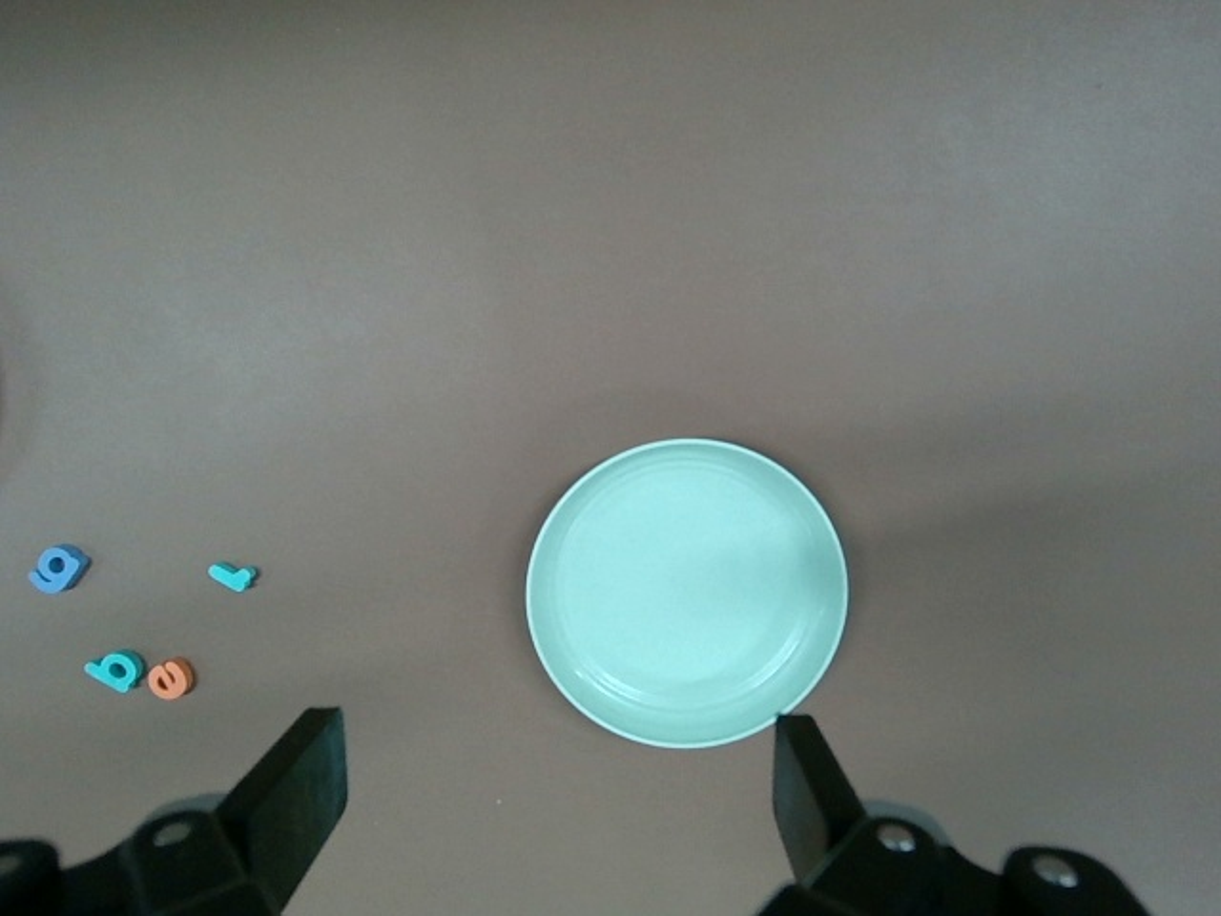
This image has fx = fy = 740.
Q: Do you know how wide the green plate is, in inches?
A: 7.8 inches
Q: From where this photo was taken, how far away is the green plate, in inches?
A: 18.6 inches
